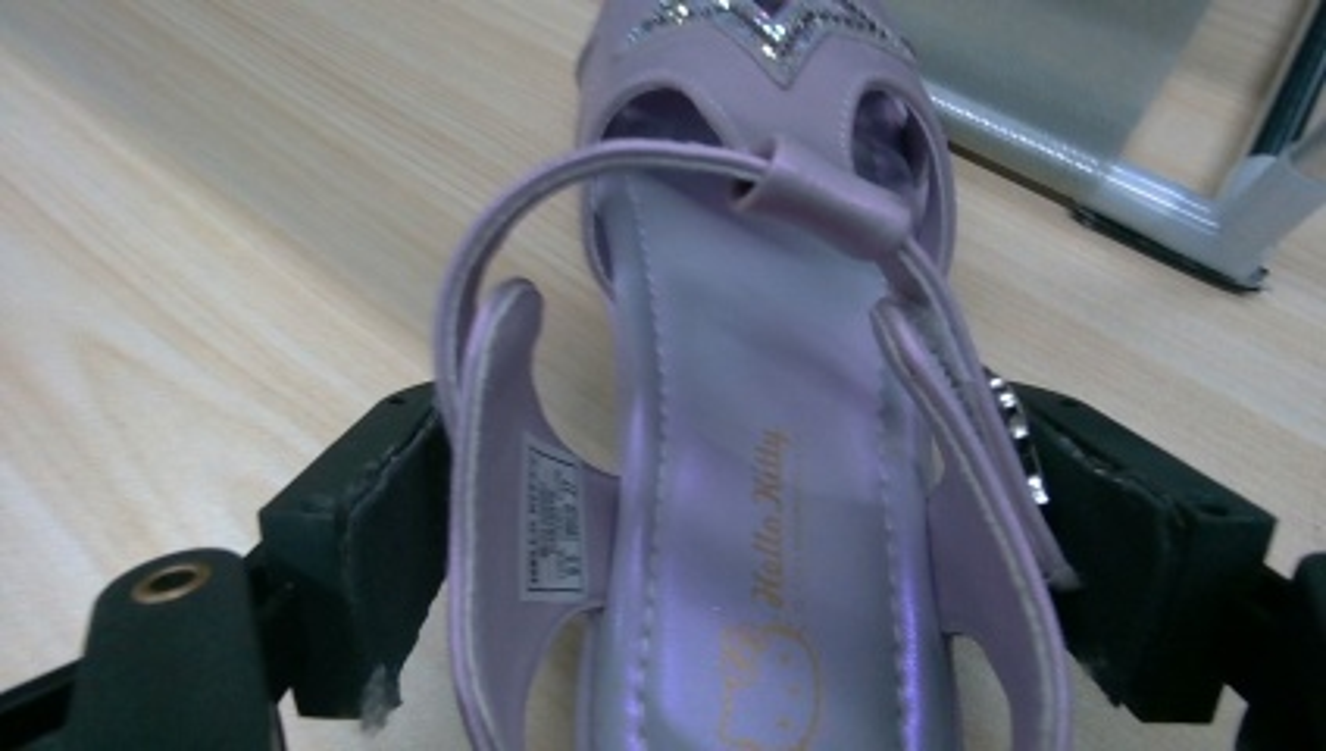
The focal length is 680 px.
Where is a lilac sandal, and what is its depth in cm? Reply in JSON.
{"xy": [811, 533], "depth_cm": 10.4}
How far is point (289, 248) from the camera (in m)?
0.149
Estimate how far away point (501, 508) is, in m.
0.077
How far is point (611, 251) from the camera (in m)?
0.132
